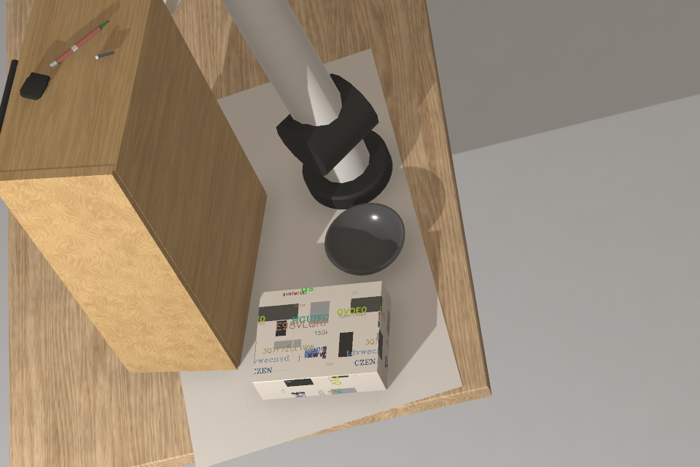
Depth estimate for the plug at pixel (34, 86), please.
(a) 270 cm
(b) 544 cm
a
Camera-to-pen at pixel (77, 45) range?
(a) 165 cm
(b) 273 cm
b
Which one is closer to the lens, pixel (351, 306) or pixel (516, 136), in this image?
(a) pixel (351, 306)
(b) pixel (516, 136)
a
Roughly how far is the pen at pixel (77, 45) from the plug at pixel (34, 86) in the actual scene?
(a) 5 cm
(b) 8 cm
b
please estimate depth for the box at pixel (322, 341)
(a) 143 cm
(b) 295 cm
b
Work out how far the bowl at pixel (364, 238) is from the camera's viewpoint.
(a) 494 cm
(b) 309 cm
b
